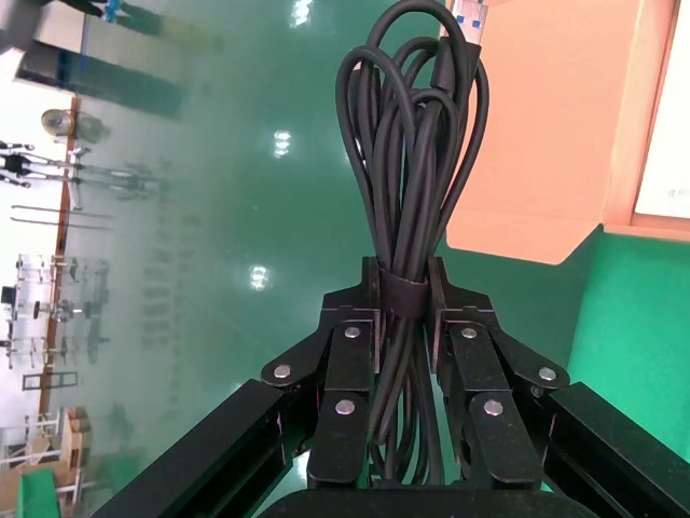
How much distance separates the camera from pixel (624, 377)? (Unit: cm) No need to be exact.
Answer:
41 cm.
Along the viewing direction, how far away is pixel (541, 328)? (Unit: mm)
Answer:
473 mm.
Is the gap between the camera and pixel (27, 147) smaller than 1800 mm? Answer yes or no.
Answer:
No.
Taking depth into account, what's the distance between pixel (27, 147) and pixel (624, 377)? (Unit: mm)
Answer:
4279 mm.
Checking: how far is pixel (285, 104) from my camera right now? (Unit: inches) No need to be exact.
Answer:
36 in.
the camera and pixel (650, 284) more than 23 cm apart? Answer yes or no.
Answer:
Yes.
